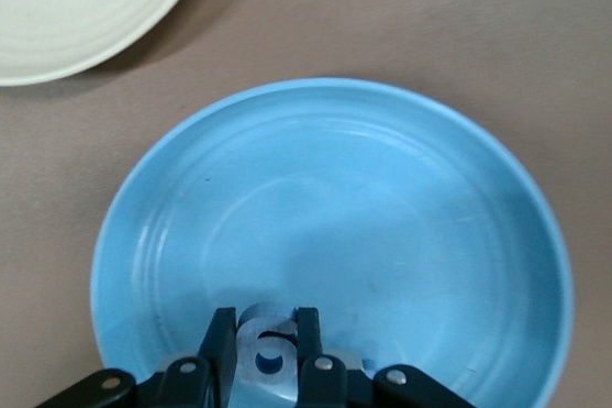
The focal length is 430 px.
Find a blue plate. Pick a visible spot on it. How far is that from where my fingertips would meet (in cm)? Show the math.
Where the fingertips would meet: at (265, 331), depth ≈ 16.4 cm
Blue plate: at (353, 199), depth ≈ 18.9 cm
Ahead = object depth - fingertip depth = 18.9 - 16.4 = 2.5 cm
Right of the fingertips ≈ 3.7 cm
Down from the fingertips ≈ -5.0 cm
Straight-line distance = √(ahead² + right² + down²) = √(2.5² + 3.7² + (-5.0)²) = 6.7 cm
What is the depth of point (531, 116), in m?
0.181
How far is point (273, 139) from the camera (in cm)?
18.2
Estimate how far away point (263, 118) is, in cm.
17.5
